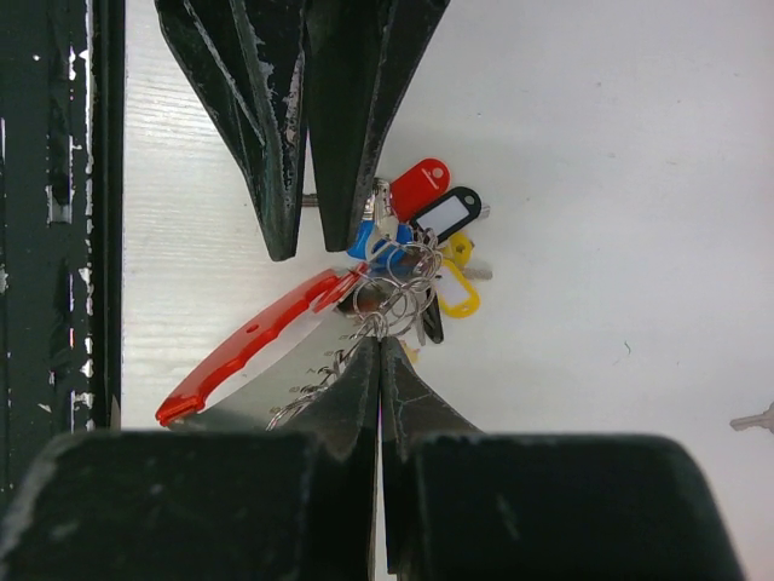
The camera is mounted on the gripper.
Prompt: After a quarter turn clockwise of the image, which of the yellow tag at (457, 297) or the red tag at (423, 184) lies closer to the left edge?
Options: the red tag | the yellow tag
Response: the yellow tag

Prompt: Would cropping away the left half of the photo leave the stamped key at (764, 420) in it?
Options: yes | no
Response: yes

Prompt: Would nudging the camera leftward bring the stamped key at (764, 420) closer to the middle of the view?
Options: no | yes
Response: no

